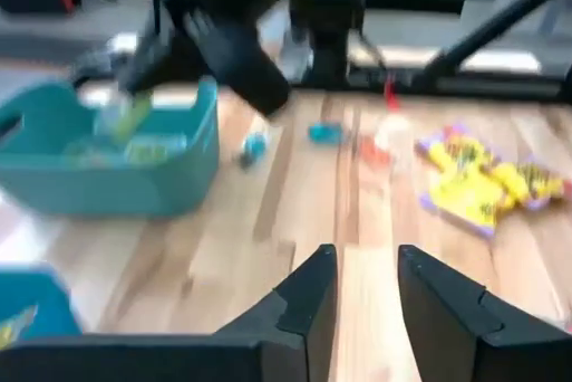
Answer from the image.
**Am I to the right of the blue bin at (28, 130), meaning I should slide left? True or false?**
True

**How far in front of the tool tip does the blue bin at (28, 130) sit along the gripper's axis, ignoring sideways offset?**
0.269 m ahead.

